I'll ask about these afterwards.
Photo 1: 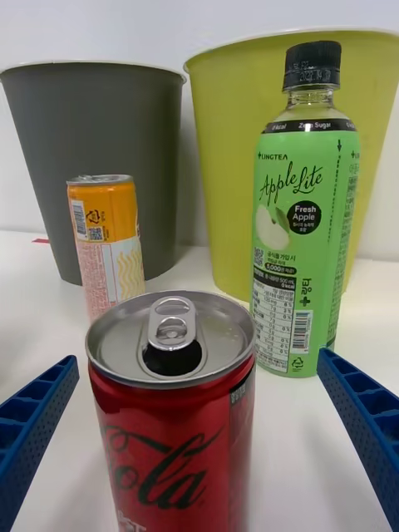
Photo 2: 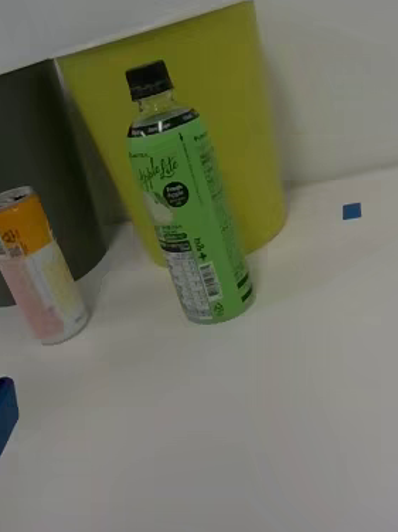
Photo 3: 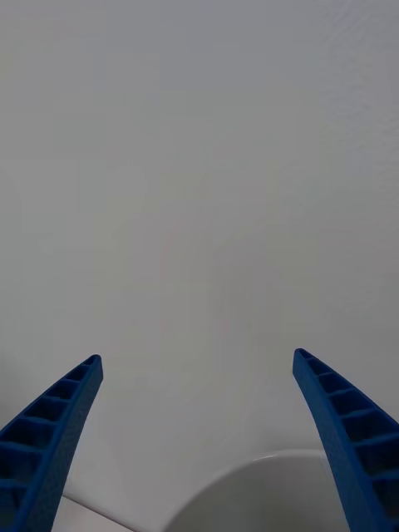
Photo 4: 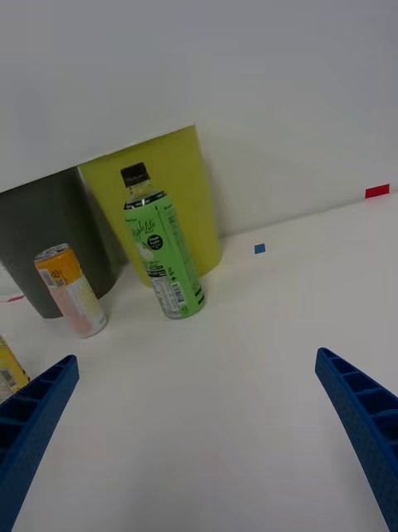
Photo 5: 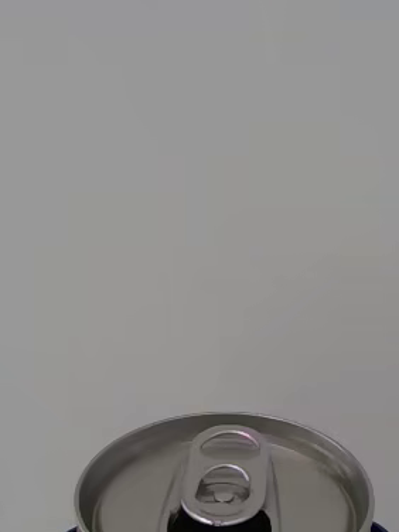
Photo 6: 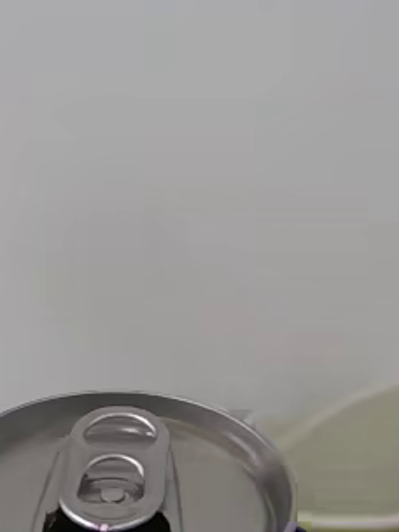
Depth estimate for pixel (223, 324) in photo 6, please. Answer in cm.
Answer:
47 centimeters
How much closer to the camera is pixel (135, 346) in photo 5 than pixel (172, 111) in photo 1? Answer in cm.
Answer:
5 centimeters
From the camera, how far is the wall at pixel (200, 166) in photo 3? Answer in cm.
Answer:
22 centimeters
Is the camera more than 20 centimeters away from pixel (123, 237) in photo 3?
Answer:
Yes
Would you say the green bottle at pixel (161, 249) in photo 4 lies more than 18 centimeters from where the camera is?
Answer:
Yes
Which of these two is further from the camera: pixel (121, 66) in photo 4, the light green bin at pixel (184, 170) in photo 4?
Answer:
Pixel (121, 66) in photo 4
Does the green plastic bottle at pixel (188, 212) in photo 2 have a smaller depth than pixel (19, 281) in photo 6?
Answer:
Yes
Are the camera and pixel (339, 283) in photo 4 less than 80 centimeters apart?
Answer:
Yes
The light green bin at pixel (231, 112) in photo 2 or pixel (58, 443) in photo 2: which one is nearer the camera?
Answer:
Pixel (58, 443) in photo 2
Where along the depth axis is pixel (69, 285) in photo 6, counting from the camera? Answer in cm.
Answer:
51 centimeters
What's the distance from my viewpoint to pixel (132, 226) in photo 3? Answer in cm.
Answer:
26 centimeters
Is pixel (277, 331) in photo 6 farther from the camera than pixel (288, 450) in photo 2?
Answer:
Yes
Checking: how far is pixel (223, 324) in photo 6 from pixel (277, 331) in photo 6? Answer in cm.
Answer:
4 centimeters
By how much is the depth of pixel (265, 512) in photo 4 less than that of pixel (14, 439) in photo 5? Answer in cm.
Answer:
18 centimeters
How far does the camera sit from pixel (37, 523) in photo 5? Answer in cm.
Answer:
40 centimeters
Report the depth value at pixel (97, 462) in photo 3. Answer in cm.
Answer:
42 centimeters
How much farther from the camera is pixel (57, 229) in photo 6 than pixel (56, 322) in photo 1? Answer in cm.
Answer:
19 centimeters
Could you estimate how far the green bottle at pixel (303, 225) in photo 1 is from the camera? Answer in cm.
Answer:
19 centimeters
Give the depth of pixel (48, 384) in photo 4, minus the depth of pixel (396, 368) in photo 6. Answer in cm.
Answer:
-31 centimeters
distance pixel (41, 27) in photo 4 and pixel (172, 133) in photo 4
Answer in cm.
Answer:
32 centimeters
